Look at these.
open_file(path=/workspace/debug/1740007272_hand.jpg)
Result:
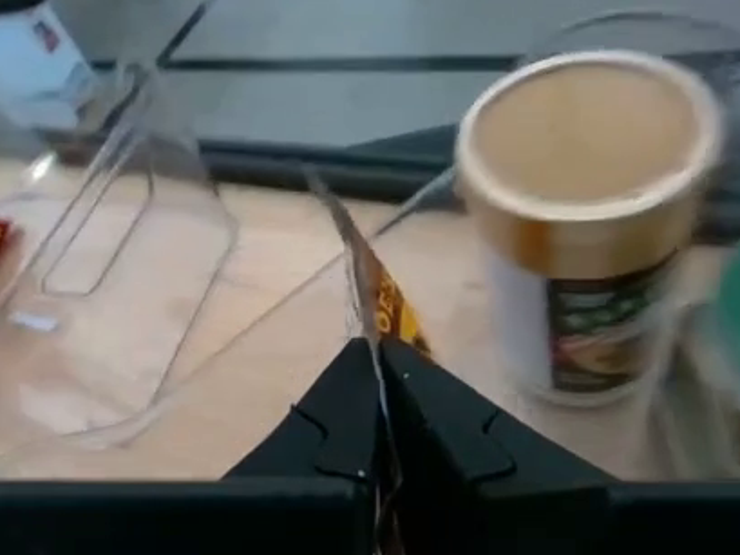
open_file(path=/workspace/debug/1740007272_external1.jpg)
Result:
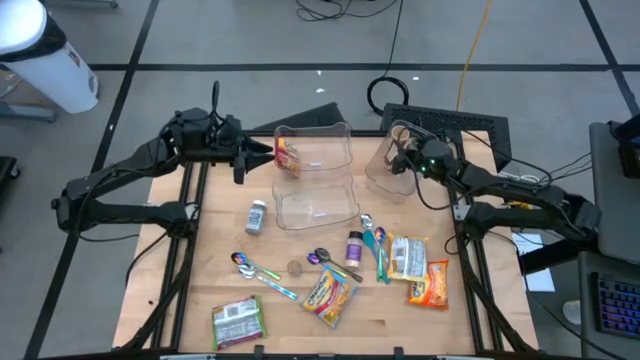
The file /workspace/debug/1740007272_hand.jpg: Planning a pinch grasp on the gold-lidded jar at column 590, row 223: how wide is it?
6.1 cm
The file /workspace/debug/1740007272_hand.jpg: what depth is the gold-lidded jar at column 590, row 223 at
13.0 cm
